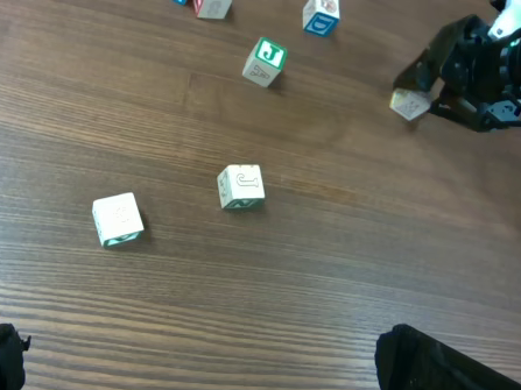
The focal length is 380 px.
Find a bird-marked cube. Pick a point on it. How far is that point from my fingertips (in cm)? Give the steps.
Where the fingertips would meet: pixel (204, 344), depth ~ 9.5 cm
Bird-marked cube: pixel (265, 64), depth ~ 36.4 cm
Forward = object depth - fingertip depth = 36.4 - 9.5 = 26.9 cm
Right of the fingertips ~ 5.6 cm
Down from the fingertips ~ -17.5 cm
Total distance = sqrt(forward**2 + right**2 + down**2) = sqrt(26.9**2 + 5.6**2 + (-17.5)**2) = 32.6 cm
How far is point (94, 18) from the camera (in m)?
0.351
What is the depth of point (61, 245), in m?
0.285
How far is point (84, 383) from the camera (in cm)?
26.4
